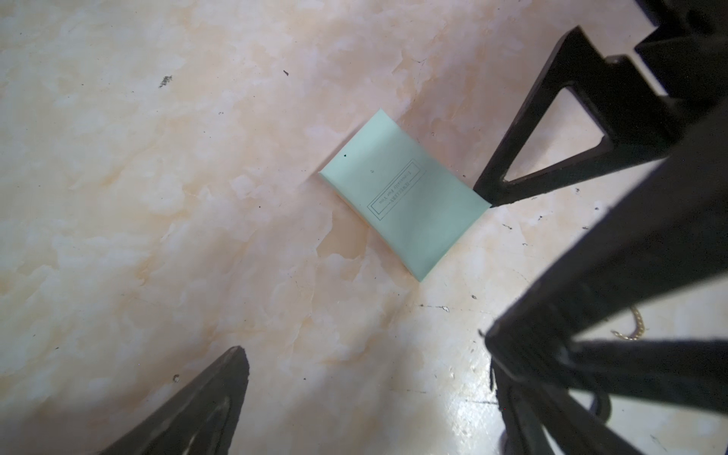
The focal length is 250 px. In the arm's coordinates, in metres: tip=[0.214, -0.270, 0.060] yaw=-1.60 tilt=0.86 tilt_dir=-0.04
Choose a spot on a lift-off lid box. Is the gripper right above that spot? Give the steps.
Lift-off lid box: at (406, 198)
Going straight down, the gripper lands at: (366, 350)
Offset right in the picture ≈ 0.020 m
Offset up in the picture ≈ 0.068 m
Picture right, in the arm's axes = (cos(yaw), sin(yaw)) = (cos(-1.60), sin(-1.60)) = (-0.029, -1.000)
Picture up, in the arm's axes = (-sin(yaw), cos(yaw)) = (1.000, -0.029)
Move = offset right × picture right + offset up × picture up = 0.020 × (-0.029, -1.000) + 0.068 × (1.000, -0.029) = (0.067, -0.022) m
Target = tip + move = (0.214, -0.270) + (0.067, -0.022) = (0.281, -0.292) m
Length of the move = √(0.067² + (-0.022)²) = 0.071 m
Lined up (within 0.02 m)? 0.071 ≥ 0.02, so no
